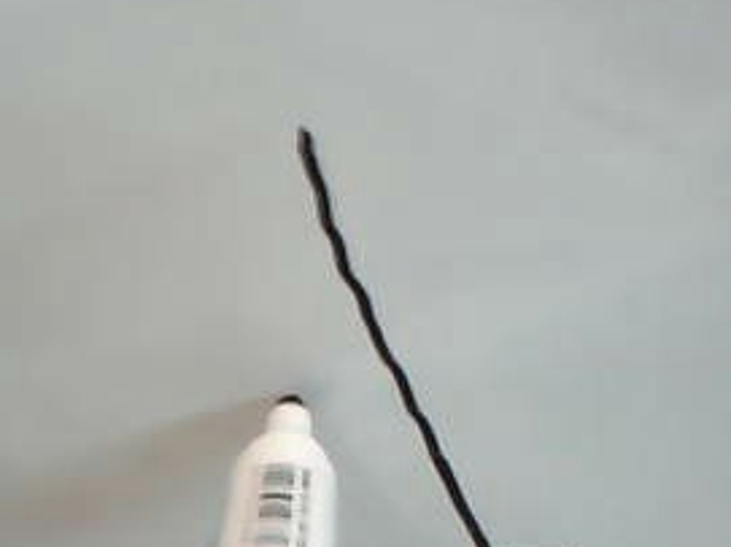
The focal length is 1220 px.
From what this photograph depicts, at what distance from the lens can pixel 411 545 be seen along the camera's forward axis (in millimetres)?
192

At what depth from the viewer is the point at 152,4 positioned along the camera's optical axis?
0.600ft

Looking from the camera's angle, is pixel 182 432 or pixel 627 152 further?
pixel 182 432

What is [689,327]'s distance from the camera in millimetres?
156

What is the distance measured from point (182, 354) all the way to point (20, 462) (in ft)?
0.166

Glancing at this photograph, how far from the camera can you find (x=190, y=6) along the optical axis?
0.590ft

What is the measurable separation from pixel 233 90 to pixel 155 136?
0.017m

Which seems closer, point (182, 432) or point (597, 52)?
point (597, 52)

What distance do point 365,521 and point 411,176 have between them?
5.9 cm

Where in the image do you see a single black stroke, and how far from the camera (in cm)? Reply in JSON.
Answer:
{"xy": [389, 362], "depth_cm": 18.1}

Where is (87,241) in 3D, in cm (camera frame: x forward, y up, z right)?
(20.4, 0.5, -4.6)

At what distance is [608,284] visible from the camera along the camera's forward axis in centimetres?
16.0

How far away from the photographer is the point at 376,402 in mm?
186

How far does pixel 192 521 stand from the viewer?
8.44 inches

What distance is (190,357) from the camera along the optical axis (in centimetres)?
20.1

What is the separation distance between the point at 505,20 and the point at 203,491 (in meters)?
0.099

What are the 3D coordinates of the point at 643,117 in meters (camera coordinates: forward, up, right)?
(0.151, 0.019, 0.034)
